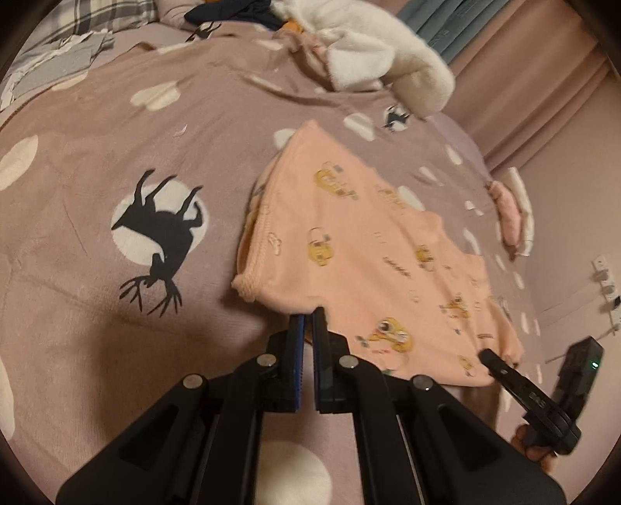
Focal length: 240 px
Find the small peach garment and give the pixel.

(361, 249)

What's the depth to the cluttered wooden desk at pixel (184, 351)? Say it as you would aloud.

Cluttered wooden desk not found

Which one is less deep in the scene, the point at (467, 218) or the point at (184, 122)?

The point at (184, 122)

What is the distance between the camera and the point at (222, 216)? Say it as you would aloud.

Sixteen centimetres

